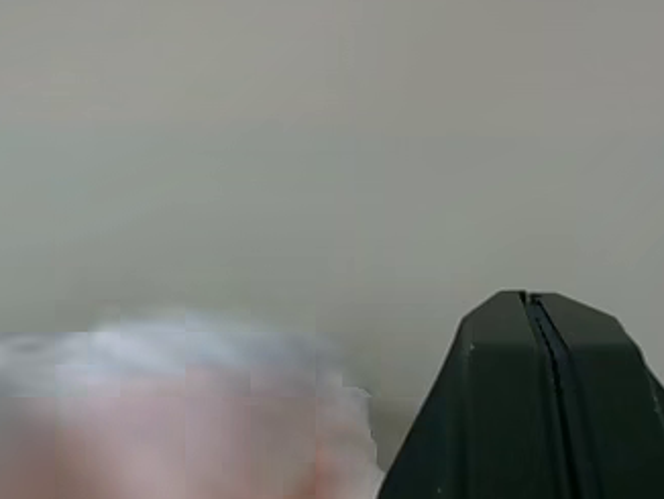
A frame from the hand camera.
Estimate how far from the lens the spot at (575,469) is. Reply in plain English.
In this image, the depth of the spot at (575,469) is roughly 6.2 cm.
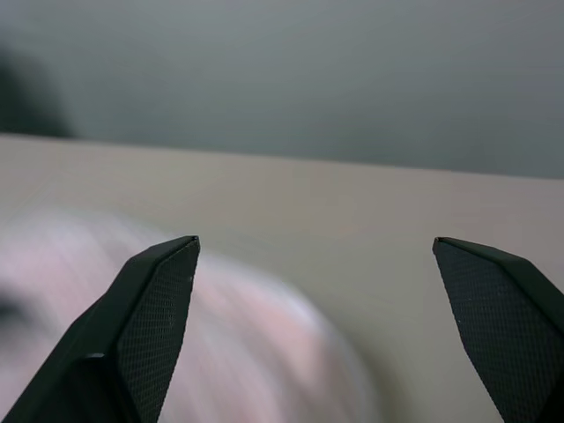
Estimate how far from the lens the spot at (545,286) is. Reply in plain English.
In this image, the depth of the spot at (545,286) is roughly 6.7 cm.
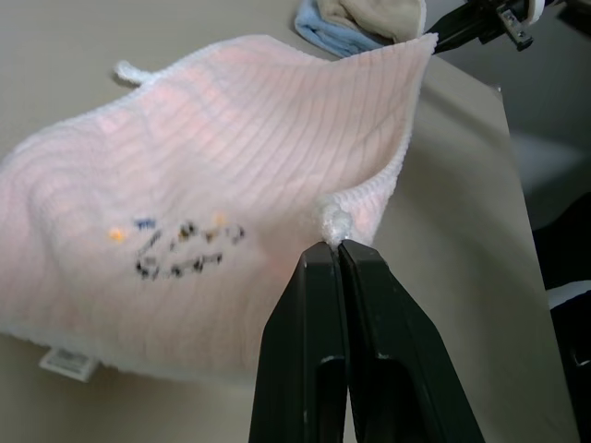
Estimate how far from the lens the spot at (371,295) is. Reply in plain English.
In this image, the depth of the spot at (371,295) is roughly 6.9 cm.
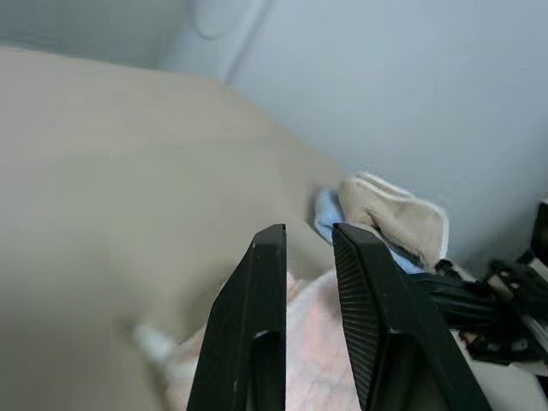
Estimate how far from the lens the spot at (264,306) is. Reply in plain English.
In this image, the depth of the spot at (264,306) is roughly 6.2 cm.
